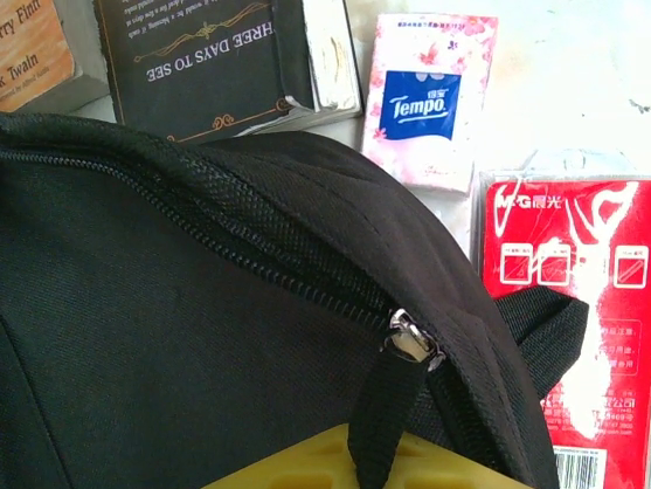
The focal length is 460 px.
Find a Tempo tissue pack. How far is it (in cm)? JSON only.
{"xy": [430, 98], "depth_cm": 19.5}
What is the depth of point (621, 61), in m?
0.200
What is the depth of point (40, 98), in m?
0.257
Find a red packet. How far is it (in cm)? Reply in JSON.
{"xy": [631, 398], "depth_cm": 20.8}
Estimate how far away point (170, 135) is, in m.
0.252
